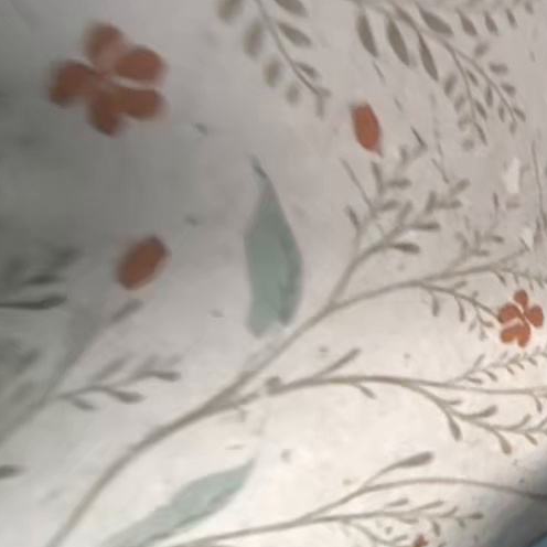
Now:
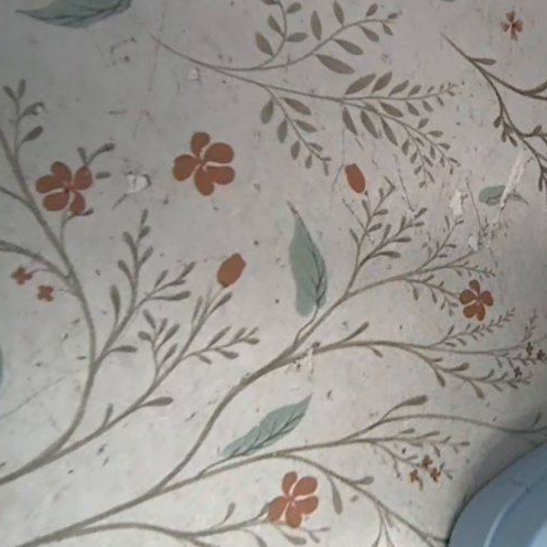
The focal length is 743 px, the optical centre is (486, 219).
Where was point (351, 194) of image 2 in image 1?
[356, 152]
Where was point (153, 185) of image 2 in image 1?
[8, 111]
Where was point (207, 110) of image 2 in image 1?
out of view
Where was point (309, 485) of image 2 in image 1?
out of view
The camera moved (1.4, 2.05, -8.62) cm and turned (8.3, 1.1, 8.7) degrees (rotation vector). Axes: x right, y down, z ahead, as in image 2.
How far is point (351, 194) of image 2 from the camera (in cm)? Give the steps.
Match in image 1: (356, 152)
Lens distortion: small
With the camera's turn undone = (356, 152) rotated by (-8.3, -1.1, -8.7) degrees = (341, 281)
Shift in y = 281 − 194 = 87 px
Pixels from centre = 281 − 219 = 62 px
Depth = (focal length × move down − pixels from centre × move ahead) / shift = (743 × 2.05 − 62 × (-8.62)) / 87 = (1523.15 − (-534.44)) / 87 = 2057.59 / 87 = 23.7 cm
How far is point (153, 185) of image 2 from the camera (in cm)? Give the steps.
Match in image 1: (8, 111)
Lens distortion: small, but non-square pixels can throw off triangulation
Depth ≈ 19.8 cm
